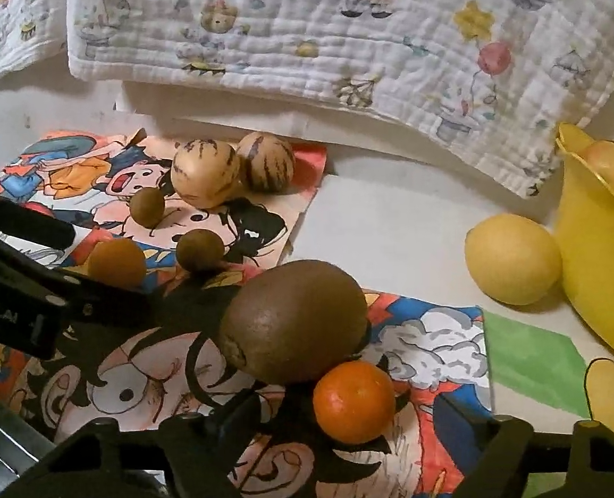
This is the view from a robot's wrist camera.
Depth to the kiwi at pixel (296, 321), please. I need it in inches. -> 5.8 in
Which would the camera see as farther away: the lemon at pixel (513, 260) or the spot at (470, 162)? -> the spot at (470, 162)
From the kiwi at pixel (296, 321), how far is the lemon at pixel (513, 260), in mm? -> 139 mm
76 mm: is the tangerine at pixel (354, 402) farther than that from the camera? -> yes
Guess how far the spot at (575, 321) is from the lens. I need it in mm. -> 217 mm
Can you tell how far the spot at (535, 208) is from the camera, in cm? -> 30.6 cm
